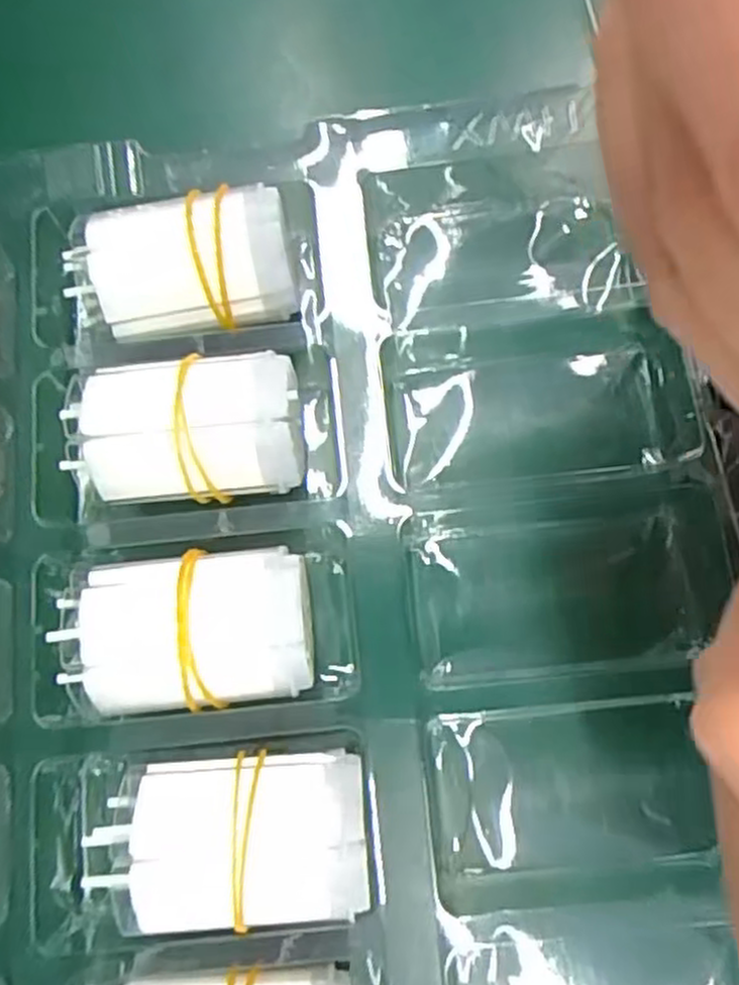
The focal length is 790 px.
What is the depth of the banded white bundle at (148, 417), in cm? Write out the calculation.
Opposite edges: (78, 439), (300, 420)
Real size ≈ 5.9 cm
Size in the image = √((300 − 78)² + (439 − 420)²) = 223 px
Distance = focal length × real size ÷ size in the image = 790 × 5.9 ÷ 223 = 20.9 cm
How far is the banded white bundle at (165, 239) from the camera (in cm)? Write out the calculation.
Opposite edges: (66, 269), (287, 235)
Real size ≈ 6.7 cm
Size in the image = √((287 − 66)² + (269 − 235)²) = 224 px
Distance = focal length × real size ÷ size in the image = 790 × 6.7 ÷ 224 = 23.6 cm
